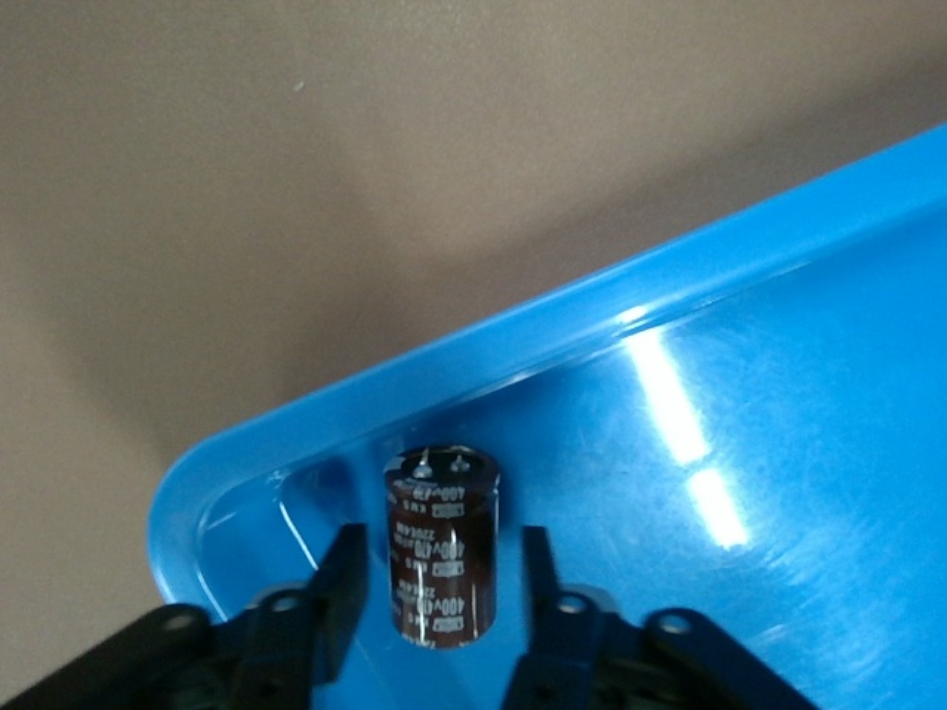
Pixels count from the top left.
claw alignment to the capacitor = 0.2 centimeters right, 2.0 centimeters up
